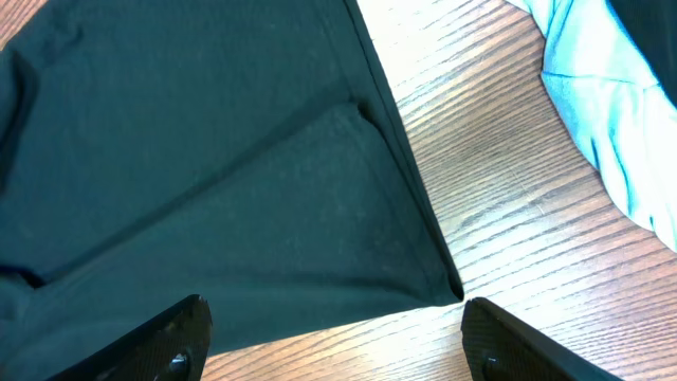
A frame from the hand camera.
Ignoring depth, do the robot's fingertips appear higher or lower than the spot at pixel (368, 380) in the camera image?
higher
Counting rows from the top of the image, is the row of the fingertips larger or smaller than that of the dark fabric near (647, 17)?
larger
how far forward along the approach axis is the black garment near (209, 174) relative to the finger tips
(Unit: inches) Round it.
7
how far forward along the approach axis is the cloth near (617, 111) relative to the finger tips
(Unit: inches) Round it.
4
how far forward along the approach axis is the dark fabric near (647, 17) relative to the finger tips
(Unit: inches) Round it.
4
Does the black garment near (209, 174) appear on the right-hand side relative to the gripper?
no
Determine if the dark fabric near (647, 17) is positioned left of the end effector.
no
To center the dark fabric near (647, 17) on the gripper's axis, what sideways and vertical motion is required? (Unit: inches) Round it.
right: 6 / up: 3
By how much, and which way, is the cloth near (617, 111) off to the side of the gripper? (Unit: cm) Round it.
right: 15
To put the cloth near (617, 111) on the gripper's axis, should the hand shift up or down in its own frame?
up
